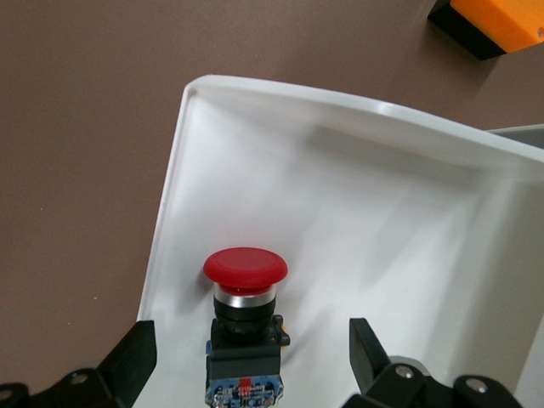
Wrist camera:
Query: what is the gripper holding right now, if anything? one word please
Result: nothing
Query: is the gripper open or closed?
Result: it's open
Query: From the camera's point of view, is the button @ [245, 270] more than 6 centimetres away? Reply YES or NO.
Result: YES
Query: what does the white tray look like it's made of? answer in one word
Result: plastic
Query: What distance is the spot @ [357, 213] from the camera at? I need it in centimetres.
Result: 17.6
